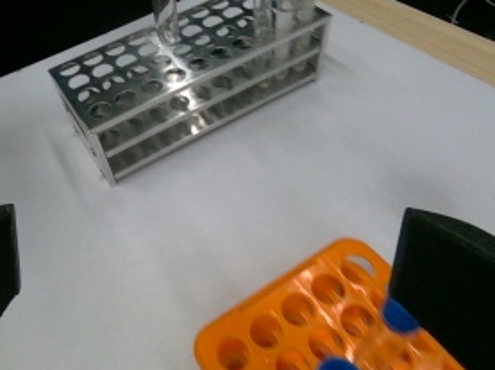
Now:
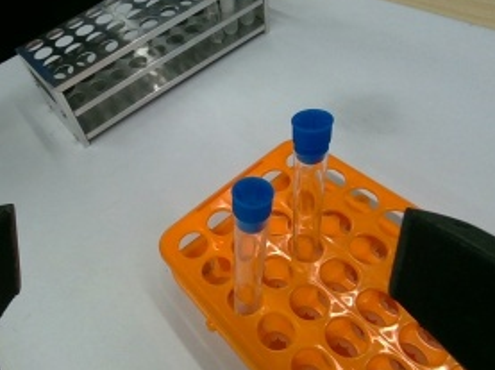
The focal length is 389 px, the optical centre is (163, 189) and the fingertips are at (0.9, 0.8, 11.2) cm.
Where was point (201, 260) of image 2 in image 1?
out of view
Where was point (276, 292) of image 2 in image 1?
out of view
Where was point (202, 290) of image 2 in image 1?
out of view
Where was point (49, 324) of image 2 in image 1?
out of view
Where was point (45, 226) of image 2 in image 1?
[62, 274]
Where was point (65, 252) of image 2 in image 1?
[81, 312]
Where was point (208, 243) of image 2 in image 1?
[249, 356]
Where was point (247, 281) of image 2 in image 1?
out of view
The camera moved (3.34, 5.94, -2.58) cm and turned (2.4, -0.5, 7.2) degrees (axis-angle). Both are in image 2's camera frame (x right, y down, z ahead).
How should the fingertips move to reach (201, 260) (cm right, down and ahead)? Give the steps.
Match in image 1: out of view, so can't triangulate
Depth by eye ≈ 22.2 cm
Right of the camera = (x − centre x) × depth ÷ focal length = (201 − 163) × 22.2 ÷ 389 = 2.2 cm
Down from the camera = (y − centre y) × depth ÷ focal length = (260 − 189) × 22.2 ÷ 389 = 4.1 cm
Offset = (right, down, depth) − fingertips = (2.2, 4.1, 22.2) − (0.9, 0.8, 11.2) = (1.3, 3.3, 11.0) cm
Between the fingers? no
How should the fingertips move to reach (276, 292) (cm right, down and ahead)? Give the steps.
Match in image 1: out of view, so can't triangulate
Depth by eye ≈ 20.0 cm
Right of the camera = (x − centre x) × depth ÷ focal length = (276 − 163) × 20.0 ÷ 389 = 5.8 cm
Down from the camera = (y − centre y) × depth ÷ focal length = (292 − 189) × 20.0 ÷ 389 = 5.3 cm
Offset = (right, down, depth) − fingertips = (5.8, 5.3, 20.0) − (0.9, 0.8, 11.2) = (4.9, 4.5, 8.8) cm
Between the fingers? no
